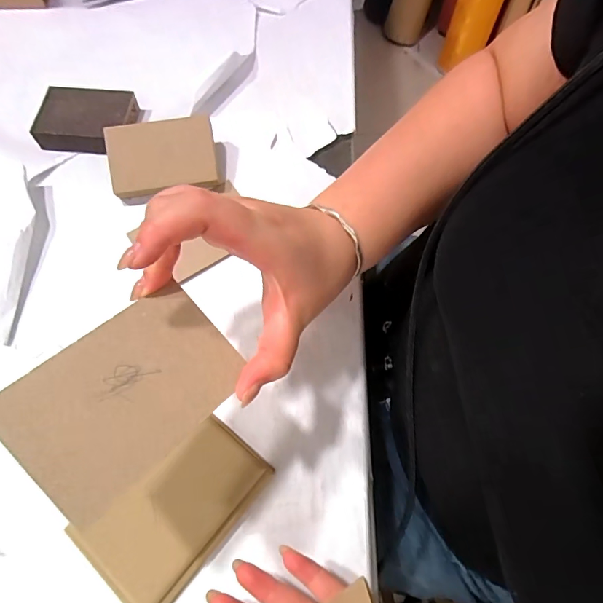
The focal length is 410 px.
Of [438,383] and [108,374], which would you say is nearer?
[108,374]

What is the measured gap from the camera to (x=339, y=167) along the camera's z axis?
17.31 inches

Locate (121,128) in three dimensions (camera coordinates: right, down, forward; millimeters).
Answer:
(-180, -171, 401)

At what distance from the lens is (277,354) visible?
0.232 m

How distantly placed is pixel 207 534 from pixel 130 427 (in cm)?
13.5

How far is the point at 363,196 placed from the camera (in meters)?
0.291

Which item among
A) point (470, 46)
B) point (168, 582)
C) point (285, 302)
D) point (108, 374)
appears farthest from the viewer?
point (470, 46)

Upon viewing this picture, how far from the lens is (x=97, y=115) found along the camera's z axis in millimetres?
439

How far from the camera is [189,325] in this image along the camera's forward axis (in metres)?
0.235

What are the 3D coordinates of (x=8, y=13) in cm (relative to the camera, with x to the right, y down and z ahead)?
(-38.5, -37.7, 52.6)

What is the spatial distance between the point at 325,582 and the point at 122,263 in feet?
0.737

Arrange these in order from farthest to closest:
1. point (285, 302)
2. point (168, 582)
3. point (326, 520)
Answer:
1. point (326, 520)
2. point (168, 582)
3. point (285, 302)

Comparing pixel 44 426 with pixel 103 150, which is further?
pixel 103 150

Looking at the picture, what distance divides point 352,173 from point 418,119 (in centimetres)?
7.4

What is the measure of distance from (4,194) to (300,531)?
44.8 cm

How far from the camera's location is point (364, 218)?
11.28 inches

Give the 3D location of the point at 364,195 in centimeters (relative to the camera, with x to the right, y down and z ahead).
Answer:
(4.4, -7.5, 29.1)

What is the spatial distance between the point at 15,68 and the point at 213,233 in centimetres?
50.3

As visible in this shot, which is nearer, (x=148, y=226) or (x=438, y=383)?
(x=148, y=226)

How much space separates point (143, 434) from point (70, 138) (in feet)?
1.193

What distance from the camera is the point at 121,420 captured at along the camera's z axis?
202mm

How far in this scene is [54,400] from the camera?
193 mm

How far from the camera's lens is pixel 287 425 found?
336 millimetres
